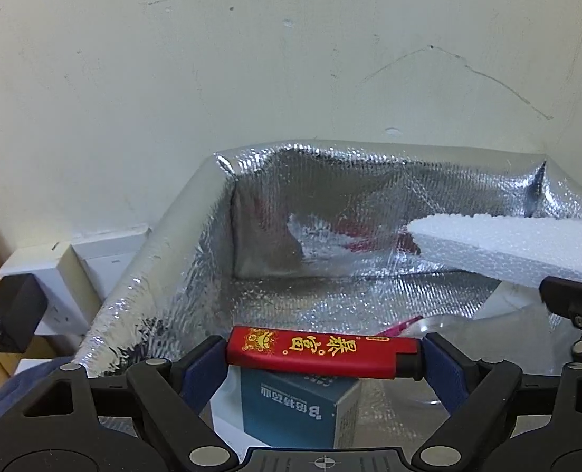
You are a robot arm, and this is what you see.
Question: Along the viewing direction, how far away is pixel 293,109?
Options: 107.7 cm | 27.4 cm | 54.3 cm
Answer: 27.4 cm

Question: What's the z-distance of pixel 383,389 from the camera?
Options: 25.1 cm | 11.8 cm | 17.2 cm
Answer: 25.1 cm

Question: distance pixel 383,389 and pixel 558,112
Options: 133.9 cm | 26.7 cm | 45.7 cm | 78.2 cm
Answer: 26.7 cm

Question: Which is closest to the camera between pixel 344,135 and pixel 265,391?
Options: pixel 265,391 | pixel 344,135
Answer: pixel 265,391

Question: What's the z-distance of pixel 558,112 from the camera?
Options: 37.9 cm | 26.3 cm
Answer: 26.3 cm

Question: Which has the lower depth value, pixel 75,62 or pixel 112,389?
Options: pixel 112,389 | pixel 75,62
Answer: pixel 112,389

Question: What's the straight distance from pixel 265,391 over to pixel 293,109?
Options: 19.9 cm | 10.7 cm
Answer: 19.9 cm

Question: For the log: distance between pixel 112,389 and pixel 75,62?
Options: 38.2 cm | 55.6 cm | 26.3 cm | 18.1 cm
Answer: 26.3 cm

